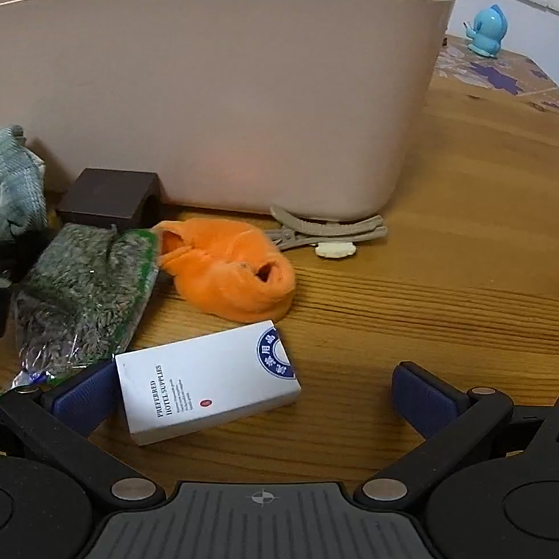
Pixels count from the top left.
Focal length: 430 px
1. Determine the physical width of the orange pouch. Roughly is fine. Tell me briefly.
Around 0.05 m, I'd say.
2. camera to the orange pouch distance pls
Roughly is fine. Tell me briefly.
0.16 m from the camera.
